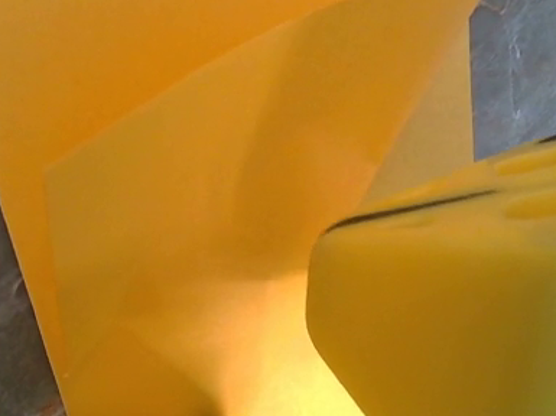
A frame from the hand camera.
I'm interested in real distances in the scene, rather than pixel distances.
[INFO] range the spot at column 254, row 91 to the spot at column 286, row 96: 6 millimeters
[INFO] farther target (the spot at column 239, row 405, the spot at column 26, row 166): The spot at column 239, row 405
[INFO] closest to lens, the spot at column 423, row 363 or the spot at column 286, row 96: The spot at column 423, row 363
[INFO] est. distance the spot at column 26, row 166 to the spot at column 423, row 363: 50 millimeters
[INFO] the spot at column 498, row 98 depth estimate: 130 millimeters
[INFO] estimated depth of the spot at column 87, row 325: 74 millimeters
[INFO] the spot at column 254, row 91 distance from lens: 85 millimeters
